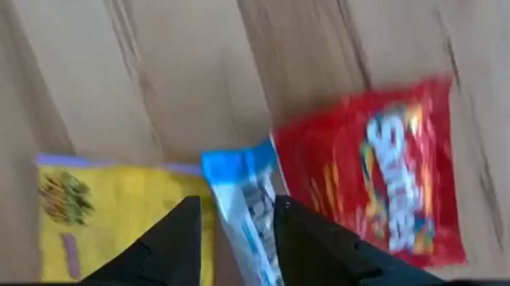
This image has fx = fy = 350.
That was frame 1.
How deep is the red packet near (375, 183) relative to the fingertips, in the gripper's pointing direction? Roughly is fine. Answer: 3 cm
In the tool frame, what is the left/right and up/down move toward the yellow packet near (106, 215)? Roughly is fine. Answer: Left: 5 cm, down: 2 cm
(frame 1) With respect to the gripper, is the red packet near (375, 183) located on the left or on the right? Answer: Right
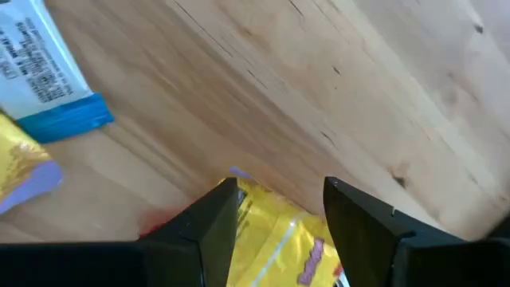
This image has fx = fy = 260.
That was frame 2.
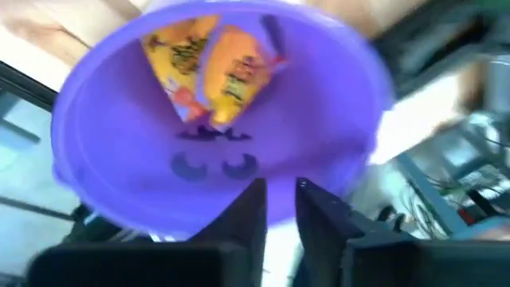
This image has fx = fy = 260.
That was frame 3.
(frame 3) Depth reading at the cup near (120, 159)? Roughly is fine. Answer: 14 cm
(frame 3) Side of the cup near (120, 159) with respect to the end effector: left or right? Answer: Left
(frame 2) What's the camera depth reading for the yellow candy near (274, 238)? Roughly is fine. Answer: 13 cm
